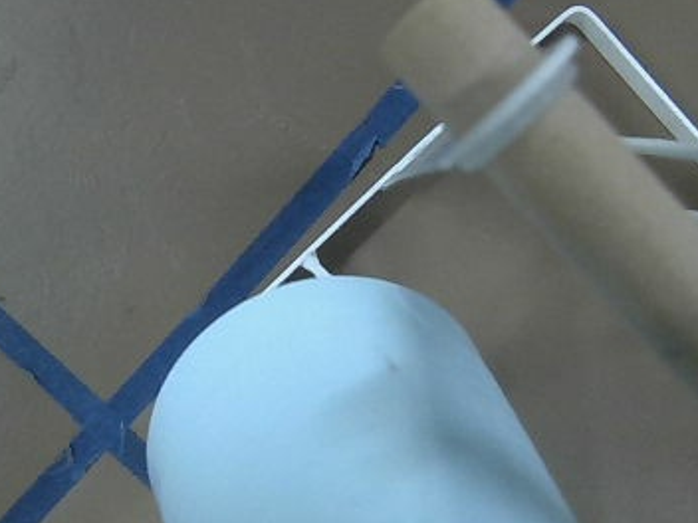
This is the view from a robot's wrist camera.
The spot at (x=72, y=506) lies at roughly 27.9 cm from the camera.
The range from the camera to the spot at (x=351, y=129) is 27.5 cm.
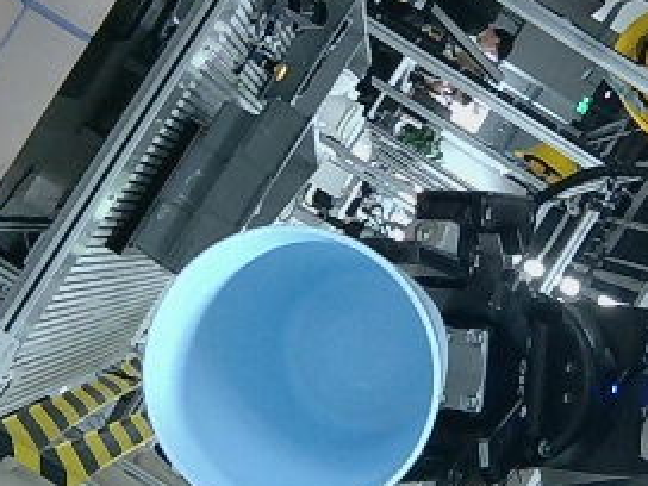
The spot at (x=325, y=1) lies at roughly 244.4 cm from the camera.
The range from the camera to the spot at (x=237, y=458) is 29.4 cm.
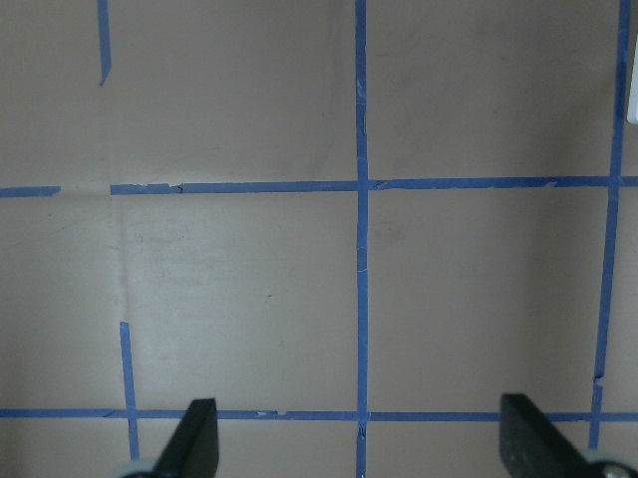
The spot at (x=177, y=107) lies at roughly 44.7 cm from the camera.
The range from the camera to the spot at (x=25, y=204) is 46.8 cm.
